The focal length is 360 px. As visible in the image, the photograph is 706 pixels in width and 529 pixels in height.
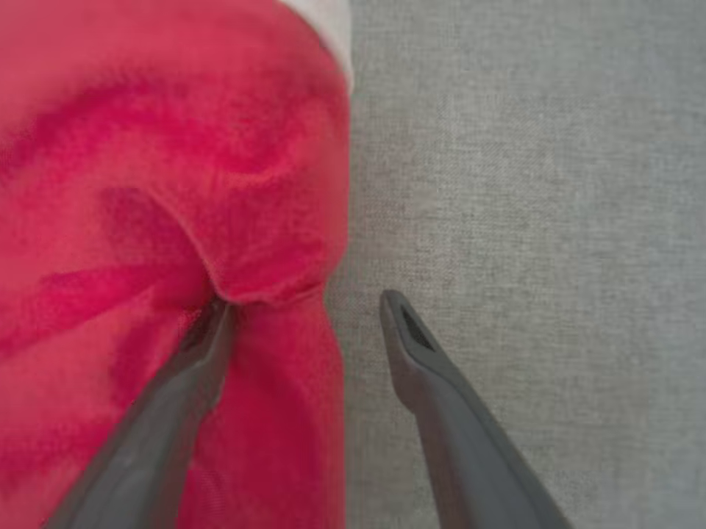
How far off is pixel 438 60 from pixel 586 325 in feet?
0.318

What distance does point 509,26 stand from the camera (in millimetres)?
130

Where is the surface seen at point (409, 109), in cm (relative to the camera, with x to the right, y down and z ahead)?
(1.8, -5.1, 12.5)

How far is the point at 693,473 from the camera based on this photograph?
0.110 m

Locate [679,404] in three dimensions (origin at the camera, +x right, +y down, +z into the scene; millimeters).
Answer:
(99, 42, 112)

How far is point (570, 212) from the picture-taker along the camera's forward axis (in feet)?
0.390

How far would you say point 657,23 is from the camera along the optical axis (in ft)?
0.426

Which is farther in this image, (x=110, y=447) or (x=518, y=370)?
(x=518, y=370)

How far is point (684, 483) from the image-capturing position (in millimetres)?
110

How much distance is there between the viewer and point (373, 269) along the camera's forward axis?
11.7 cm

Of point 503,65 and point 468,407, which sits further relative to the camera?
point 503,65

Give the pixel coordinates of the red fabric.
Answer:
[70,221]

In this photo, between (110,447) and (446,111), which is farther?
(446,111)

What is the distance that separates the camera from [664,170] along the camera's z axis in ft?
0.396

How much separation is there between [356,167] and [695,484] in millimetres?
144

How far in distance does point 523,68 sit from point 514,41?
0.034 ft

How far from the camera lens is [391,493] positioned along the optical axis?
11.0 centimetres
